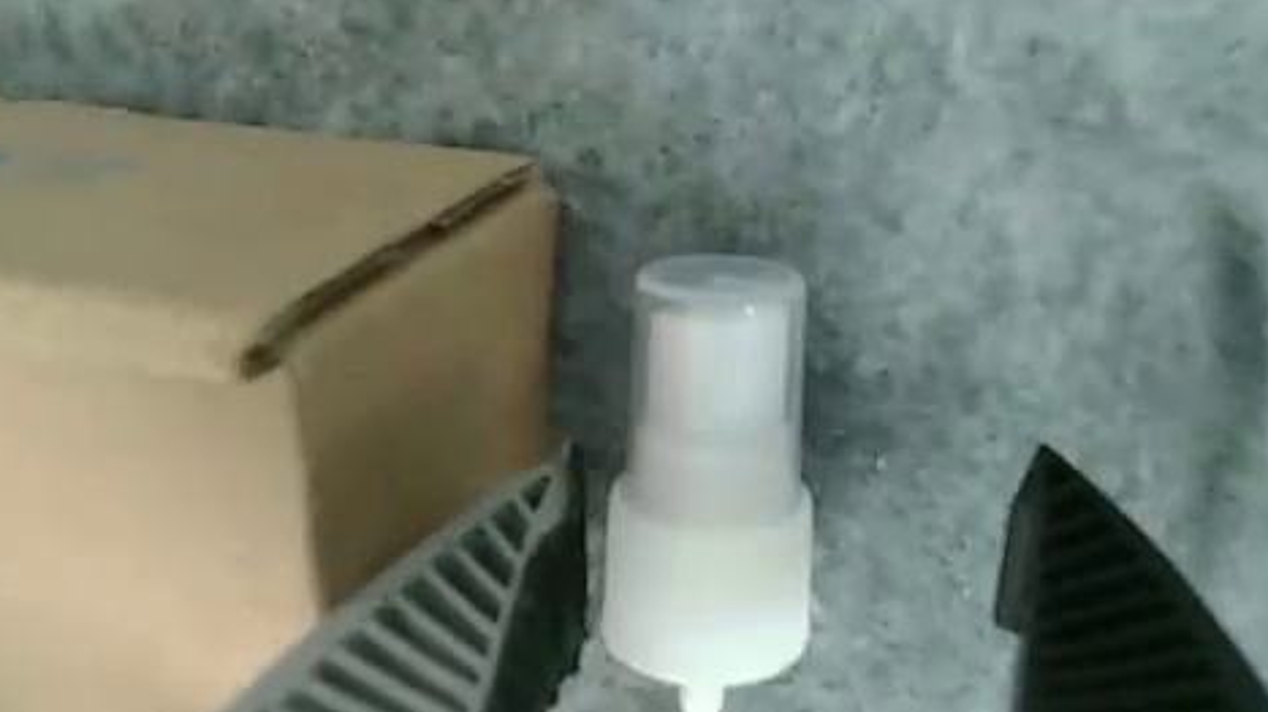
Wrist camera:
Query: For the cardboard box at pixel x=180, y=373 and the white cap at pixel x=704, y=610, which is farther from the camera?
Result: The white cap
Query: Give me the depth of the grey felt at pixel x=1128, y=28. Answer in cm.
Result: 12.5 cm
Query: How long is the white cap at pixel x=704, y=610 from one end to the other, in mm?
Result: 47 mm
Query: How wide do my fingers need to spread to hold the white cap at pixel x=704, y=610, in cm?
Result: 1.8 cm
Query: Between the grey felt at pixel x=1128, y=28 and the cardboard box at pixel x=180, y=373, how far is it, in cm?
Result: 9.6 cm
